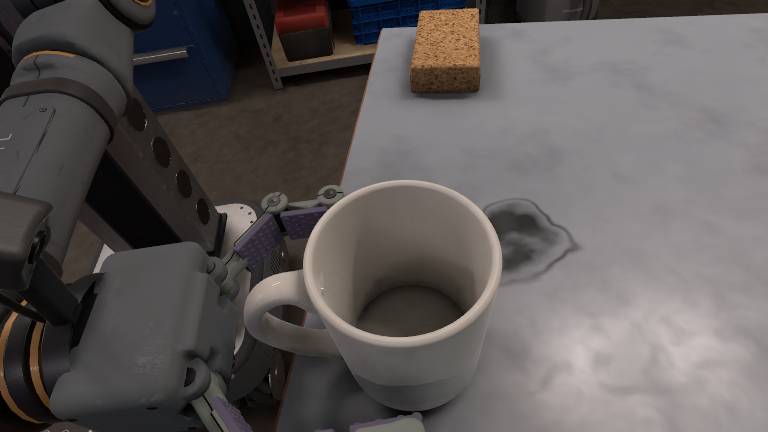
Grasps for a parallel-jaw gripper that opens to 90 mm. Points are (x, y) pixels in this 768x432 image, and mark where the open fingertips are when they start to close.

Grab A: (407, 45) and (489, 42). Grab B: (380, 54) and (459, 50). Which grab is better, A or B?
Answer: A

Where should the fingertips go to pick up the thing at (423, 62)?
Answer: [[406, 58], [489, 55]]

